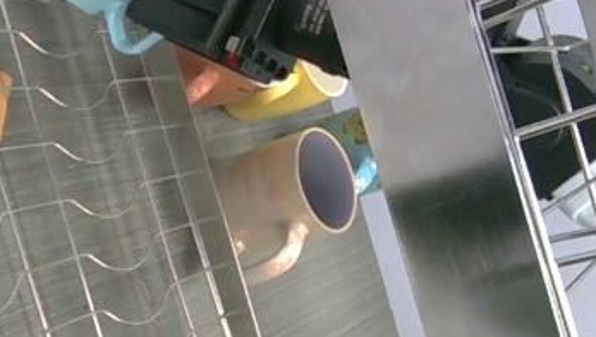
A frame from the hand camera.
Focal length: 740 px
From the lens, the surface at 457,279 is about 0.174 m away.
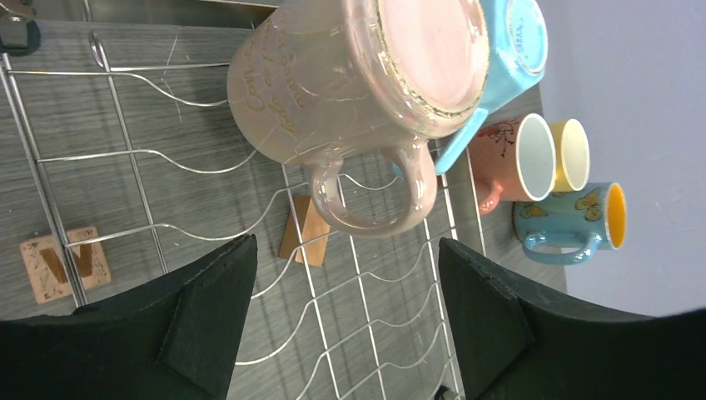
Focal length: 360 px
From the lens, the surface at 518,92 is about 0.206 m away.
